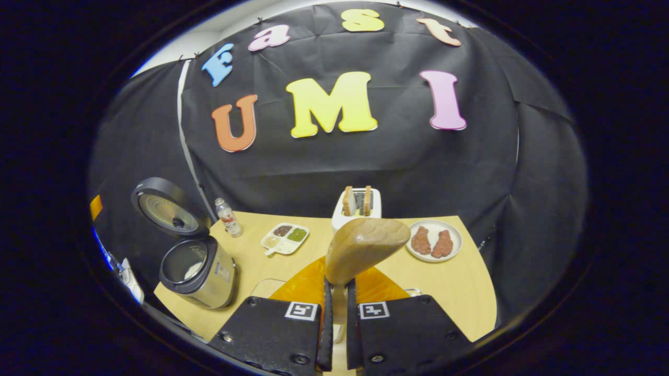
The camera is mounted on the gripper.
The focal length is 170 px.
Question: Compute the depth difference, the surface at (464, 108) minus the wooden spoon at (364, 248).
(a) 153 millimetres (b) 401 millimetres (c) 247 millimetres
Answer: b

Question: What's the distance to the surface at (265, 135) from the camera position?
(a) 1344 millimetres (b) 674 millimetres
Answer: b

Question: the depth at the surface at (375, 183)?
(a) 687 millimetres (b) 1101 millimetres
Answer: a

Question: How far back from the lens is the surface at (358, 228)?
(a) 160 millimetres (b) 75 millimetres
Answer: b

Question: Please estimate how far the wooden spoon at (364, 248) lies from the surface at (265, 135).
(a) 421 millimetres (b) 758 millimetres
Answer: b

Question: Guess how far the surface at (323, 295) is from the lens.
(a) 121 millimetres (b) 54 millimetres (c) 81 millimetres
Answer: c

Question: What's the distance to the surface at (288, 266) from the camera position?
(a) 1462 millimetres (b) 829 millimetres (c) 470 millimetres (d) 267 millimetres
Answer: c

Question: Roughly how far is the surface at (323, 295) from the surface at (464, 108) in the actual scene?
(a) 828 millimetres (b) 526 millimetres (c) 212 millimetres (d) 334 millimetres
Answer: a

